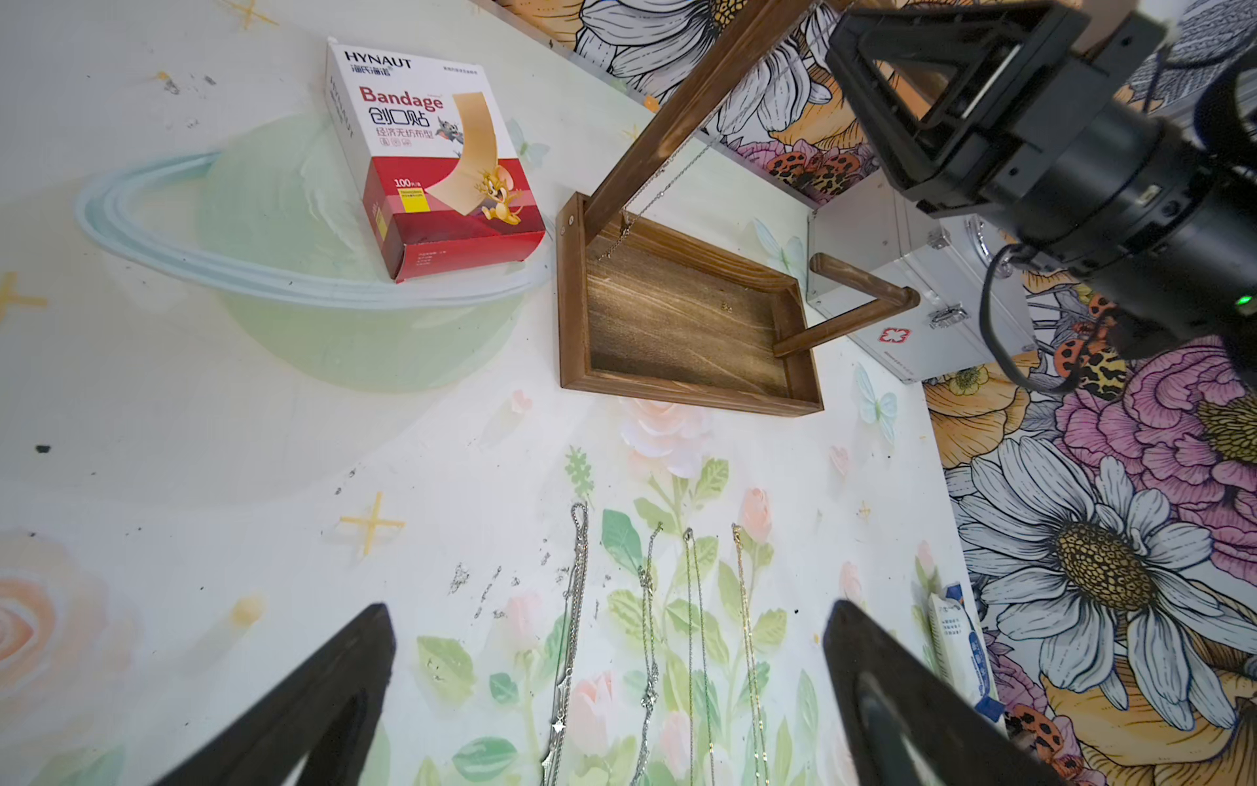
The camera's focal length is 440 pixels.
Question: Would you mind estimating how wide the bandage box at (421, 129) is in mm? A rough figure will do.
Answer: Roughly 111mm.

